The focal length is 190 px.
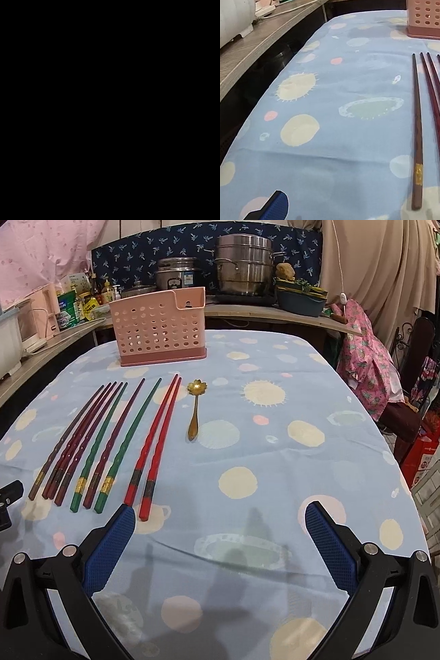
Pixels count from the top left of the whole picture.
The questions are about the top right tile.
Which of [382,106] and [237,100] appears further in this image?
[237,100]

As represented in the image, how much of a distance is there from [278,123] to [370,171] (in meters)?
0.133

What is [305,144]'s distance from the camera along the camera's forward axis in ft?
0.645

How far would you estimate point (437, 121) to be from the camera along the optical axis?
0.564ft

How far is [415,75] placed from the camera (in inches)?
9.25

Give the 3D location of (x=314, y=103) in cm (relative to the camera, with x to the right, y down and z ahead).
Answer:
(-2.0, -0.8, 24.2)

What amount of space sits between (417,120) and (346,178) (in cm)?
9.3

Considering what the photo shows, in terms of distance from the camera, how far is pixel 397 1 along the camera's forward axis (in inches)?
24.59

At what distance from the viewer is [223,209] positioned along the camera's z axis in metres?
0.161

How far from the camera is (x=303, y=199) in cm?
15.0

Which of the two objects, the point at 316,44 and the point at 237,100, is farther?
the point at 237,100

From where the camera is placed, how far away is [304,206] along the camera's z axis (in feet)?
0.476

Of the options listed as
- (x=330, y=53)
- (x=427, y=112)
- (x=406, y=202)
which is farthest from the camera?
(x=330, y=53)

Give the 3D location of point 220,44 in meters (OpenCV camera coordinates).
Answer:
(-0.228, -0.138, 0.321)

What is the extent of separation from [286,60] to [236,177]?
1.567 ft

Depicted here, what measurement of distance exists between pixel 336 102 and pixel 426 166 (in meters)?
0.131

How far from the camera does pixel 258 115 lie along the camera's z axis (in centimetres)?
25.7

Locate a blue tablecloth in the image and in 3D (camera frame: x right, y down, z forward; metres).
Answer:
[332, 132], at (0.002, 0.024, 0.198)
